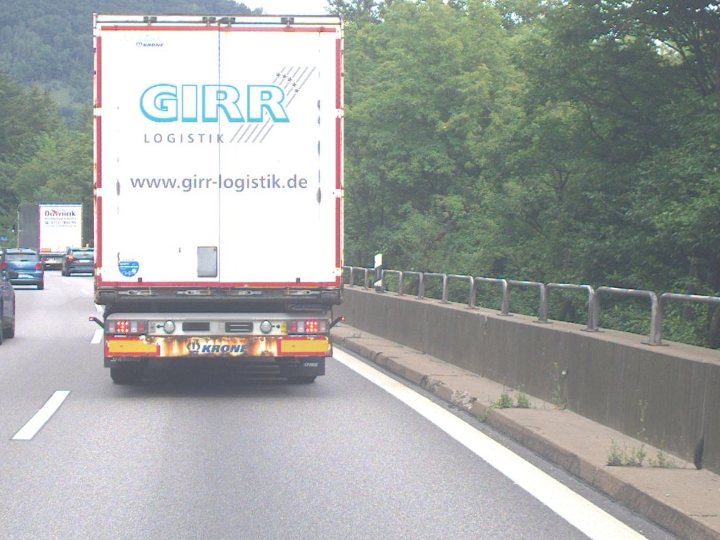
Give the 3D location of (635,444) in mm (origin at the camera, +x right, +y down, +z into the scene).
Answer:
(2079, 1312, 15720)

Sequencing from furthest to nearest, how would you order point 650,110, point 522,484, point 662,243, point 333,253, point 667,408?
point 650,110 → point 662,243 → point 333,253 → point 667,408 → point 522,484

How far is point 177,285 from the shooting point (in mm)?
20356

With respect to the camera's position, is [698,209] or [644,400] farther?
[698,209]

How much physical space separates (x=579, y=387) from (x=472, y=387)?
3.77m

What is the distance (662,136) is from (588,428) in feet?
72.0

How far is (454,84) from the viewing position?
65.7m

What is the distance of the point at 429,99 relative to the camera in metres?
65.4

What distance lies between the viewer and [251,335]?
68.4 feet

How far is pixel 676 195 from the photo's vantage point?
119 feet

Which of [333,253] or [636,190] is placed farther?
[636,190]

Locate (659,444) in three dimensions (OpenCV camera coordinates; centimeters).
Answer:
(223, 129, 1549)

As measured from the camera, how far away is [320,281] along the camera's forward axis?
20.5 metres

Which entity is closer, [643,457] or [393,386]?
[643,457]

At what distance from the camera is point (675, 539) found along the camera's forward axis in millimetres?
11305

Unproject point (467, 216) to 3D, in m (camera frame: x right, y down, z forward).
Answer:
(3.39, -1.66, 65.43)

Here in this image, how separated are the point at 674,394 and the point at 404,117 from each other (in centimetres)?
5632

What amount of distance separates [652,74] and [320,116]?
59.1 feet

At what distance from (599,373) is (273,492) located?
5.26 m

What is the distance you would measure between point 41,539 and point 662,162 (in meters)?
27.8

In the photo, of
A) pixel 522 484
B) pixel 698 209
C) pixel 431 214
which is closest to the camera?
pixel 522 484

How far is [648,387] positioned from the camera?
15.8m

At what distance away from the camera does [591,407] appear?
59.4 ft
